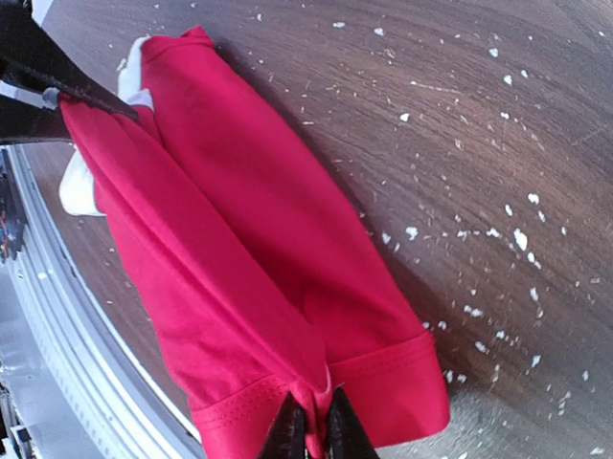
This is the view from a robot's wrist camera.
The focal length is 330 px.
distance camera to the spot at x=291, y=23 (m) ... 0.13
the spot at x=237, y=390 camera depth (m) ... 0.09
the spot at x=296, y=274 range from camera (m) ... 0.11
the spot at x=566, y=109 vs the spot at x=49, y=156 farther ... spot at x=49, y=156
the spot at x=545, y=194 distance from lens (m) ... 0.09
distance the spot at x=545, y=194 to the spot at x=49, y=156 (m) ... 0.38
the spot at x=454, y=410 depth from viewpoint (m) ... 0.10
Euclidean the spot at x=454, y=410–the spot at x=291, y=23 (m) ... 0.18
